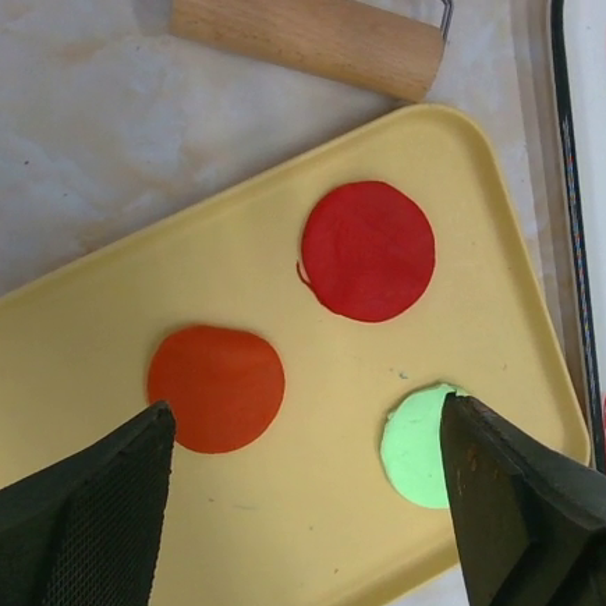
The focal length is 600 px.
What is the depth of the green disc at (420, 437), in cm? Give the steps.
Actual span ≈ 6.0 cm
Endpoints: (410, 501), (428, 387)
Span in pixels = √((428 − 410)² + (501 − 387)²) = 115 px
Distance = focal length × actual span / span in pixels = 600 × 6.0 / 115 = 31.3 cm
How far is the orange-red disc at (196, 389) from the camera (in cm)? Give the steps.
Actual span ≈ 6.2 cm
Endpoints: (146, 389), (284, 389)
Span in pixels = 284 − 146 = 138 px
Distance = focal length × actual span / span in pixels = 600 × 6.2 / 138 = 27.0 cm
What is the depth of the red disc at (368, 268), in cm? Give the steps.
Actual span ≈ 6.3 cm
Endpoints: (368, 181), (368, 322)
Span in pixels = 322 − 181 = 141 px
Distance = focal length × actual span / span in pixels = 600 × 6.3 / 141 = 26.8 cm
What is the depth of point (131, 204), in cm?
25.1
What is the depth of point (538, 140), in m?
0.283
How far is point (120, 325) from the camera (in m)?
0.259
